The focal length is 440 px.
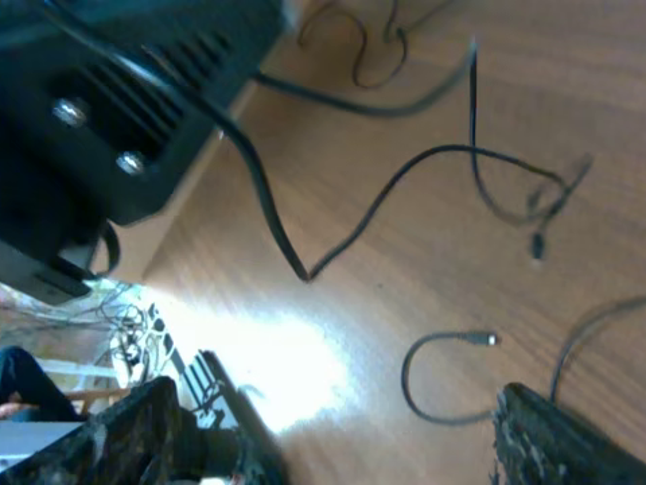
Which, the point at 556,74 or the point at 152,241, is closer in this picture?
the point at 556,74

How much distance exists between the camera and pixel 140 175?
13.6 cm

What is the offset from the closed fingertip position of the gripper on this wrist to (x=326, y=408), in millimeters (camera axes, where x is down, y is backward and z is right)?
(181, -472, 1)

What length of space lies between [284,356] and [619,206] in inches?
18.27

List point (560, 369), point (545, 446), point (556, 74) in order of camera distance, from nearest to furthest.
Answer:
1. point (545, 446)
2. point (560, 369)
3. point (556, 74)

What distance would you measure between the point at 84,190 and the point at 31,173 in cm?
1.4

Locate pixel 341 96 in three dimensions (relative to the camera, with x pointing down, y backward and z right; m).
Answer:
(-0.255, -0.762, 0.033)

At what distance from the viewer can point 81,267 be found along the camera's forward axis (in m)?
0.142

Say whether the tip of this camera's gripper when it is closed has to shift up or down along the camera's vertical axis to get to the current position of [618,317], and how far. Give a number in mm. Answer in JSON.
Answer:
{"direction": "down", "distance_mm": 33}

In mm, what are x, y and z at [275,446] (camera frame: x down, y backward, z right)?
(280, -601, -65)

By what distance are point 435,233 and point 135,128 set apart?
45.9 cm

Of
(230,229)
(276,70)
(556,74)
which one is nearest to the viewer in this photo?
(556,74)

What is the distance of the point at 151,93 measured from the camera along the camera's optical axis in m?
0.122

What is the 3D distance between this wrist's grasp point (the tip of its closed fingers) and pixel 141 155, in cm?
9.3

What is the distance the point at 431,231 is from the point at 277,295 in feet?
0.902

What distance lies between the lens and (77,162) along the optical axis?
5.10 inches

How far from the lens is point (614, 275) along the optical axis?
396 millimetres

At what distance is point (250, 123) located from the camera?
0.940 meters

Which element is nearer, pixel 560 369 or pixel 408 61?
pixel 560 369

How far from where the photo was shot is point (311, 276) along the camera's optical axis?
661 mm

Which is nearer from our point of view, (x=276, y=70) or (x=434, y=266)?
(x=434, y=266)

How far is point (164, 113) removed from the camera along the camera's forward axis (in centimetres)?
12.7

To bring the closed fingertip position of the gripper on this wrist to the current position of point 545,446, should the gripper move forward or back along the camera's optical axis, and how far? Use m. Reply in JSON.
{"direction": "back", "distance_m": 0.023}

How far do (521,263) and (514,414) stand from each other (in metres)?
0.413

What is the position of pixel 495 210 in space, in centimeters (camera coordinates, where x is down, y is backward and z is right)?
(-3.7, -49.8, 20.1)

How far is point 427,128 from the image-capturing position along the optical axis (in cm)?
60.8

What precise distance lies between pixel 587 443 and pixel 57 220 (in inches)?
5.66
